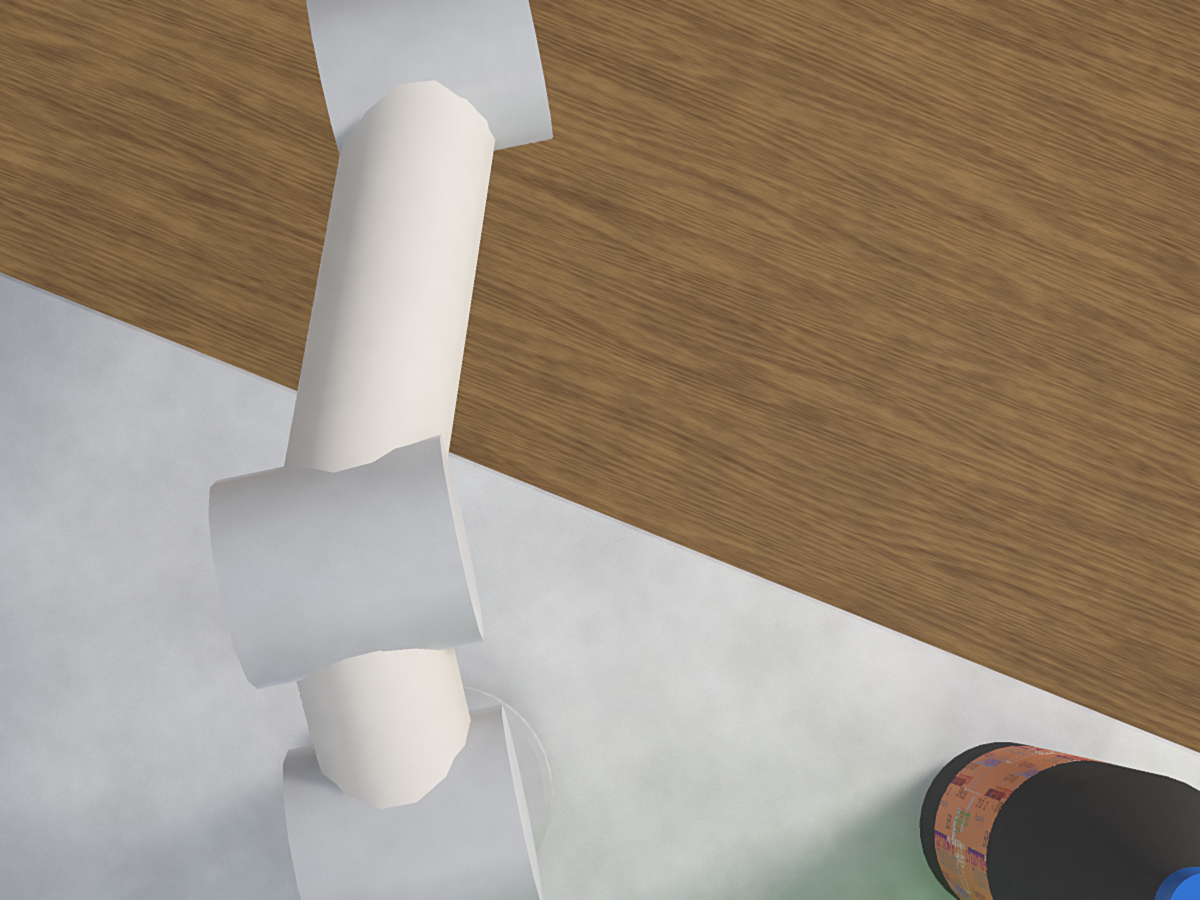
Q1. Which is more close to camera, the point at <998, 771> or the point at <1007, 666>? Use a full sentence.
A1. Of the point at <998, 771> and the point at <1007, 666>, the one in front from the camera's view is the point at <998, 771>.

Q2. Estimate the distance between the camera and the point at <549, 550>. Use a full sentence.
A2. The point at <549, 550> is at a depth of 38 in.

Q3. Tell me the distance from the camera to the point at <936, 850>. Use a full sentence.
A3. The z-distance from the camera to the point at <936, 850> is 36 in.

